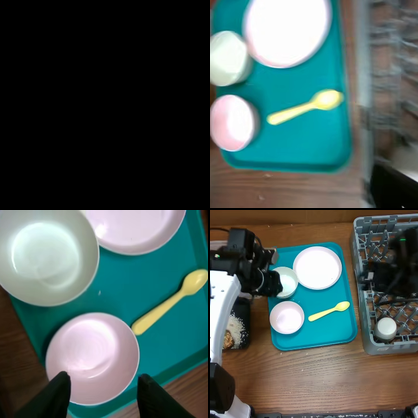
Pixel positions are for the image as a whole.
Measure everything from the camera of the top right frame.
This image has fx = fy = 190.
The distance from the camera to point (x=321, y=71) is 14.6in.
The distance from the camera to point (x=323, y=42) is 14.5in.
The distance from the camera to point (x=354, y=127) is 13.8in.
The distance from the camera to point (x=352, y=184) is 14.1in.
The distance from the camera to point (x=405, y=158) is 10.5in.
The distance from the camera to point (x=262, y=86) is 16.1in.
